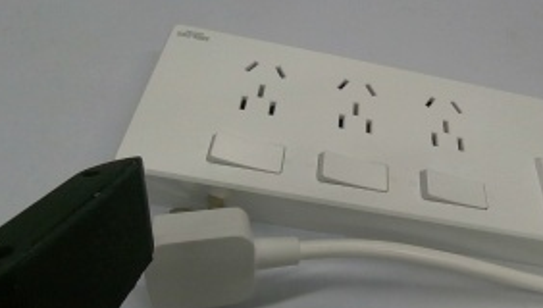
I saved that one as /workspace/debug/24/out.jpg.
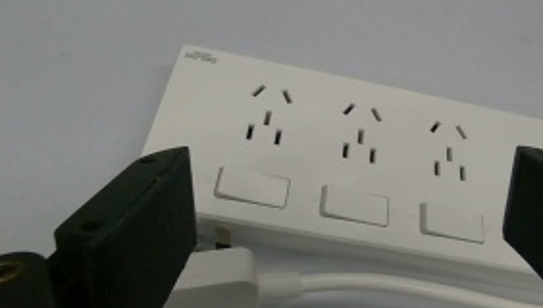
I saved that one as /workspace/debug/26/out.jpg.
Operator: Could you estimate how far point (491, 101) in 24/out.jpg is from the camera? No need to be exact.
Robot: ~204 mm
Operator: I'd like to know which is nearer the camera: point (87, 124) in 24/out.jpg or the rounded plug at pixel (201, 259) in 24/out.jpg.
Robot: the rounded plug at pixel (201, 259) in 24/out.jpg
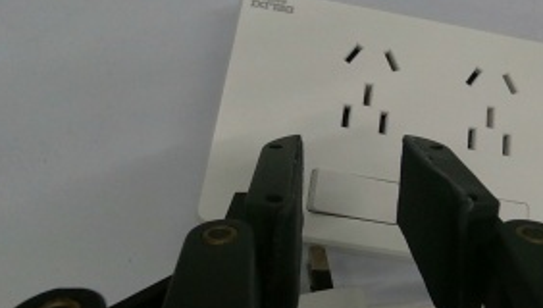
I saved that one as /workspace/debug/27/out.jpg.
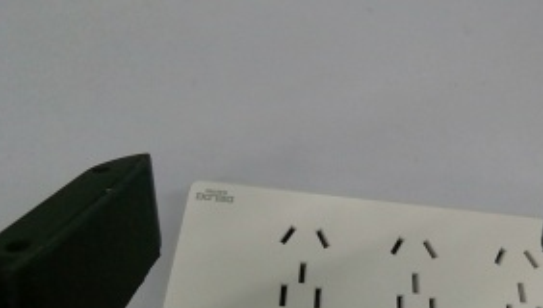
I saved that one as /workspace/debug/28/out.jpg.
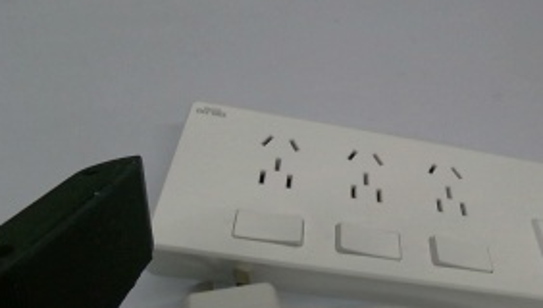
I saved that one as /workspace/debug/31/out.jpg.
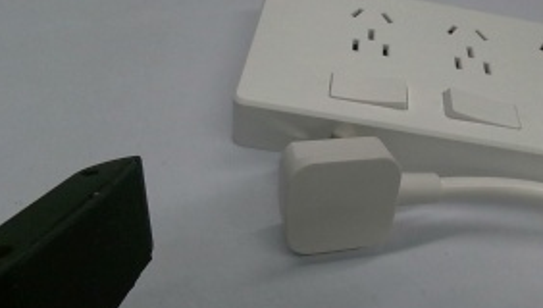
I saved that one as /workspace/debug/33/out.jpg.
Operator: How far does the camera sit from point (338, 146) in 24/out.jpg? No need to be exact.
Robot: ~177 mm
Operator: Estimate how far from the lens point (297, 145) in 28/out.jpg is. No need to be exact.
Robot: ~214 mm
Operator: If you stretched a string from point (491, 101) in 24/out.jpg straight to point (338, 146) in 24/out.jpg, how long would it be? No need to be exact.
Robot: ~92 mm
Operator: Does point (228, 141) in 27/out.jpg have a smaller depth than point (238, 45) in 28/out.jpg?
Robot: yes
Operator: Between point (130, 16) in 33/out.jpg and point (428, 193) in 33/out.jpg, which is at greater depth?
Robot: point (130, 16) in 33/out.jpg
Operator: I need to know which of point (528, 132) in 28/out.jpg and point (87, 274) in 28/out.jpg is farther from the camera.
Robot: point (528, 132) in 28/out.jpg
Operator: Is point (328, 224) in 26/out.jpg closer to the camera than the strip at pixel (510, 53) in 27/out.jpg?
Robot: no
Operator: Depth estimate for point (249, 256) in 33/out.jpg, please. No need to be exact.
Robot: ~140 mm
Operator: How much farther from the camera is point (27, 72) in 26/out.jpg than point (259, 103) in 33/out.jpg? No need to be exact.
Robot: 76 mm
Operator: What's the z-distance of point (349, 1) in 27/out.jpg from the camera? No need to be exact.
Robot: ~178 mm
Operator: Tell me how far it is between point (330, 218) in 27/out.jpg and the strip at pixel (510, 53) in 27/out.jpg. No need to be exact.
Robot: ~91 mm
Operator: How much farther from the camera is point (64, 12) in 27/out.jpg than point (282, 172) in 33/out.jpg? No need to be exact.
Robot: 46 mm
